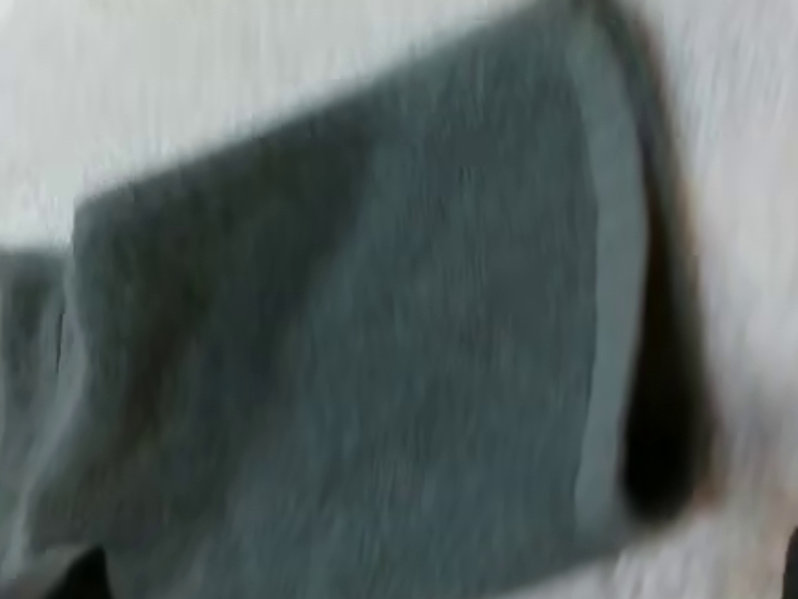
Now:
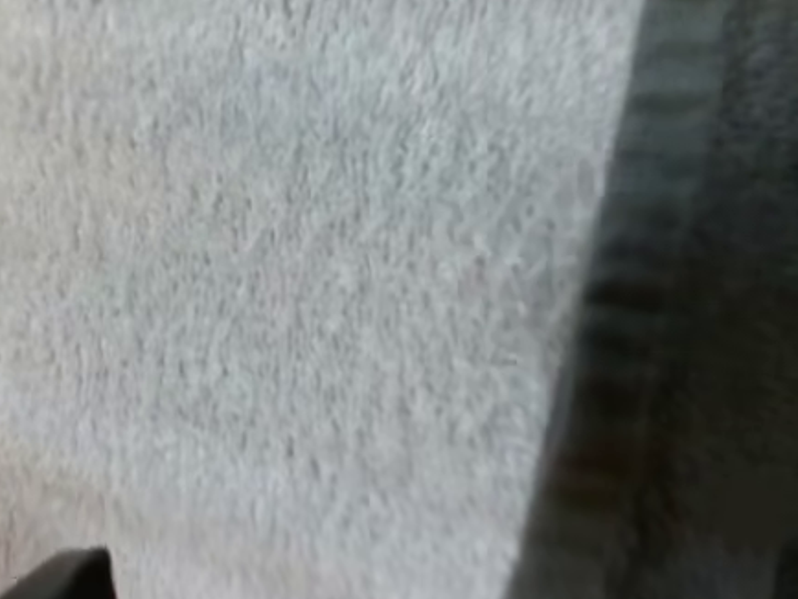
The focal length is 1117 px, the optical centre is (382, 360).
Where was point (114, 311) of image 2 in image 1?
out of view
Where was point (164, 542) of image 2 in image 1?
out of view
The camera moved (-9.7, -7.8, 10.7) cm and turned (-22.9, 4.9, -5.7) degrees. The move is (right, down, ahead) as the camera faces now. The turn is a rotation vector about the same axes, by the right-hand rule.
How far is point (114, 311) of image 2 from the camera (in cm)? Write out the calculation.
In image 1: out of view, so can't triangulate
Estimated depth ≈ 29.3 cm
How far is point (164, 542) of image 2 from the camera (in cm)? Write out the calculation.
In image 1: out of view, so can't triangulate
Estimated depth ≈ 29.5 cm
